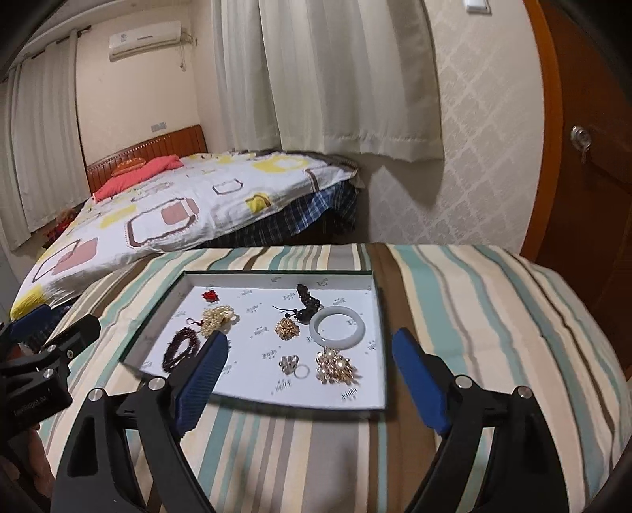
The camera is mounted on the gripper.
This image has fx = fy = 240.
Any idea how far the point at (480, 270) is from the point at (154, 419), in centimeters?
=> About 47.4 cm, straight-line.
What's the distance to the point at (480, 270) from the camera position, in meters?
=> 0.359 m, roughly.
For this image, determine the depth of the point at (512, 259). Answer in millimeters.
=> Roughly 388 mm from the viewpoint.
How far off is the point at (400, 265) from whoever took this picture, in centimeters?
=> Looks like 39.2 cm.
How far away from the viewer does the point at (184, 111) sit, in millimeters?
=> About 2010 mm from the camera.
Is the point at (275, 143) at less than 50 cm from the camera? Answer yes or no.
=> no
